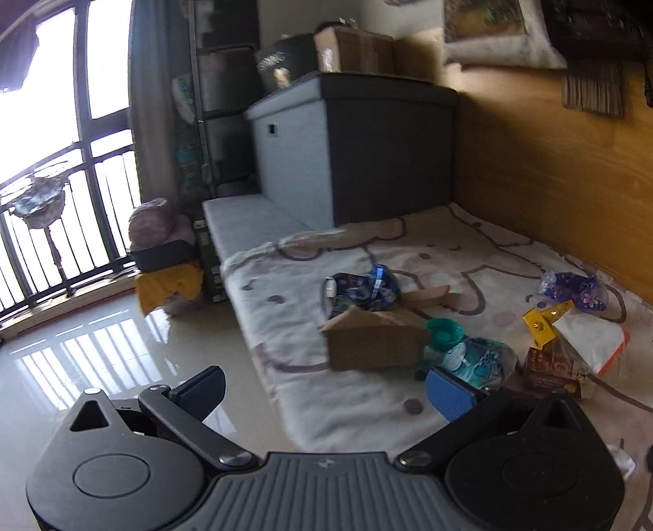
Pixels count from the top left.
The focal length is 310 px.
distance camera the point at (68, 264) 1.491 metres.
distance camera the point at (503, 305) 0.400 metres.
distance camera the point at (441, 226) 0.668 metres.
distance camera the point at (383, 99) 0.521 metres.
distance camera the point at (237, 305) 0.463 metres.
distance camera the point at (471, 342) 0.269 metres.
